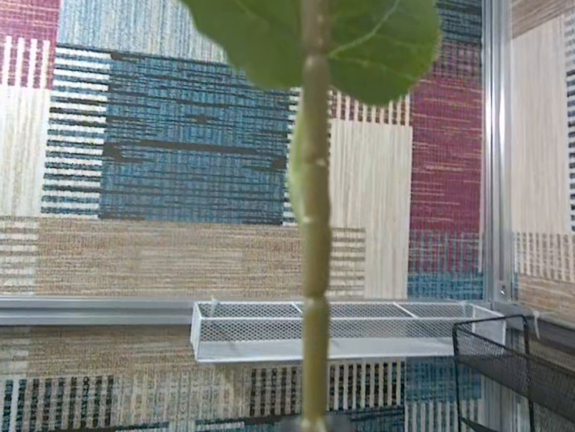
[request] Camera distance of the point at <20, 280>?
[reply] Close to 702 mm.
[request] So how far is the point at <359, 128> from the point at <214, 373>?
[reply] About 397 mm.
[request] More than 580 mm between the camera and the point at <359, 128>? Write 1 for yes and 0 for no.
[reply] 1
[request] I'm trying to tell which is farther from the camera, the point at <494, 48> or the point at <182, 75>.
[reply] That would be the point at <494, 48>.
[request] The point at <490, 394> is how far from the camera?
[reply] The depth is 872 mm.
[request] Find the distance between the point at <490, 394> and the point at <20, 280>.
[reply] I get 715 mm.
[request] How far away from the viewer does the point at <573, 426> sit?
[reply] Looks like 725 mm.
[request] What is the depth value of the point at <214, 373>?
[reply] The depth is 772 mm.
